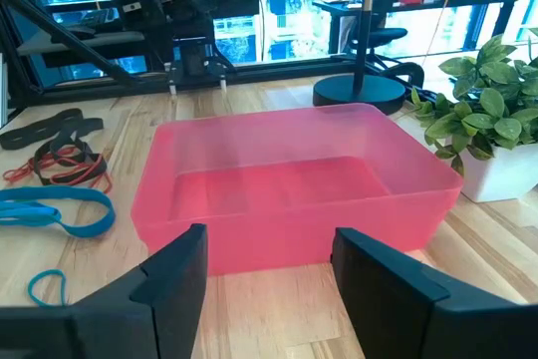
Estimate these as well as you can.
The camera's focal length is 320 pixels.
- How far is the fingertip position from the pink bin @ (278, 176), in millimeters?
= 280
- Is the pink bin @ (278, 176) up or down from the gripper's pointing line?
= down
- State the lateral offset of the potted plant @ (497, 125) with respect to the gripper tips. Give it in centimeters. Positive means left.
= -18.8
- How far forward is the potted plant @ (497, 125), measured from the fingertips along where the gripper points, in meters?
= 0.153
